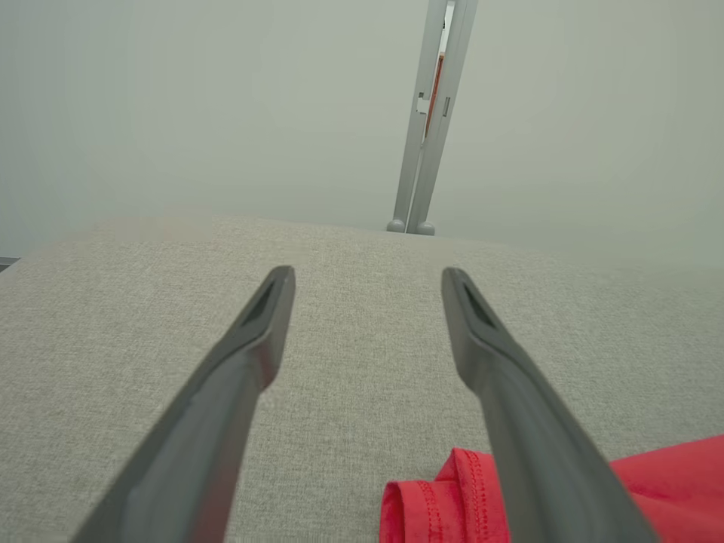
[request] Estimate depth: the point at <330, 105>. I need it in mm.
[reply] About 686 mm
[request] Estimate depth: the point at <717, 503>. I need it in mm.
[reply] About 206 mm
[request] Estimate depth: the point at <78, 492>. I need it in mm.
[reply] About 190 mm
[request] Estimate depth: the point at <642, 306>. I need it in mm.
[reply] About 389 mm
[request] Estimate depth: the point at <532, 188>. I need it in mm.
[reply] About 792 mm
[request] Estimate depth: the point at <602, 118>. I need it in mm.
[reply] About 715 mm
